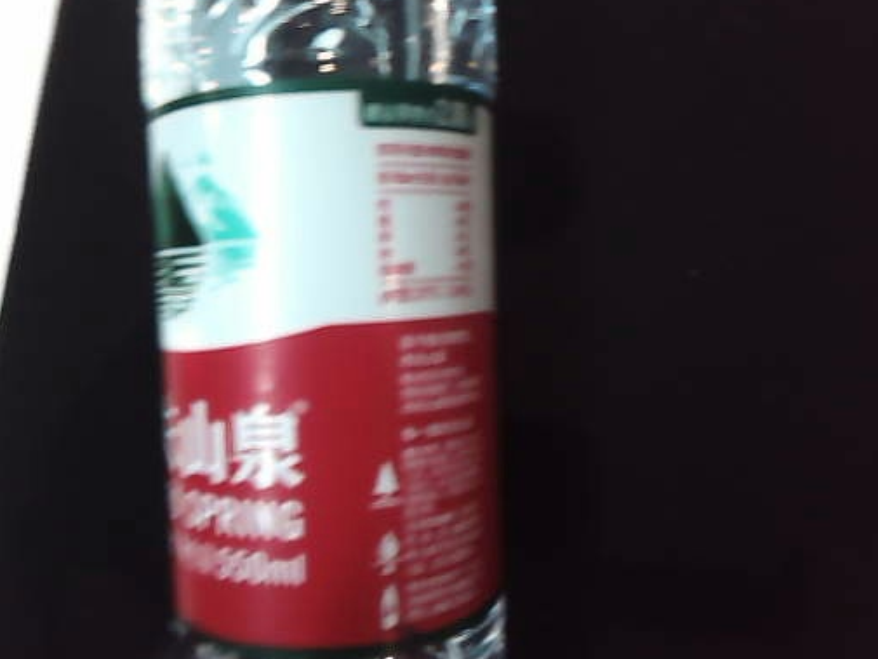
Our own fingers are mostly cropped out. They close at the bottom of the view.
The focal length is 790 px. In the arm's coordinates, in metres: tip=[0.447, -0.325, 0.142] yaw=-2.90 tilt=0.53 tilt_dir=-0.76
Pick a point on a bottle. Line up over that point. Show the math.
Bottle: pixel (320, 53)
Spot straight below the gripper: (366, 579)
Offset right in the picture ≈ -0.009 m
Offset up in the picture ≈ 0.080 m
Picture right, in the arm's axes = (cos(yaw), sin(yaw)) = (cos(-2.90), sin(-2.90)) = (-0.971, -0.239)
Picture up, in the arm's axes = (-sin(yaw), cos(yaw)) = (0.239, -0.971)
Move = offset right · picture right + offset up · picture up = -0.009 · (-0.971, -0.239) + 0.080 · (0.239, -0.971) = (0.028, -0.076) m
Target = tip + move = (0.447, -0.325) + (0.028, -0.076) = (0.475, -0.401) m
Length of the move = √(0.028² + (-0.076)²) = 0.081 m
Lined up to begin with (within 0.02 m)? 0.081 ≥ 0.02, so no
